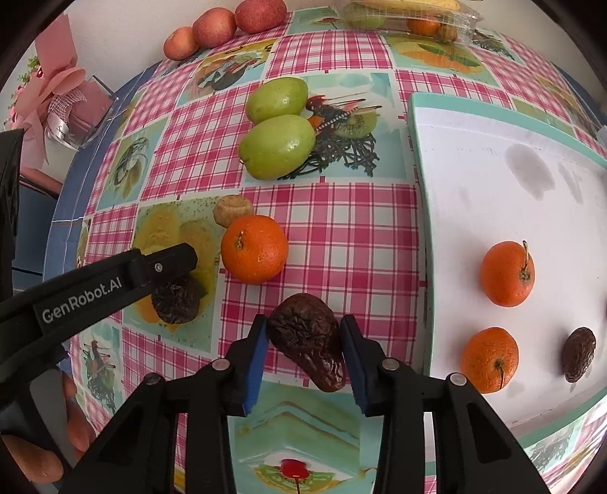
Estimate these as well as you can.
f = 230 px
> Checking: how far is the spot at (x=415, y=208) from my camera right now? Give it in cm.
12.9 cm.
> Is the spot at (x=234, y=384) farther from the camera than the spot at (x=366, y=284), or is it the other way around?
The spot at (x=366, y=284).
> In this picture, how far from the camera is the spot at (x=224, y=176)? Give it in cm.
16.6 cm.
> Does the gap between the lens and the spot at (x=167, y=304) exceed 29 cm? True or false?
False.
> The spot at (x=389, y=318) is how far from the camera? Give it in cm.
12.2 cm.
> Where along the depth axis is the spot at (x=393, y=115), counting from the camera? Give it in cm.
14.2 cm.
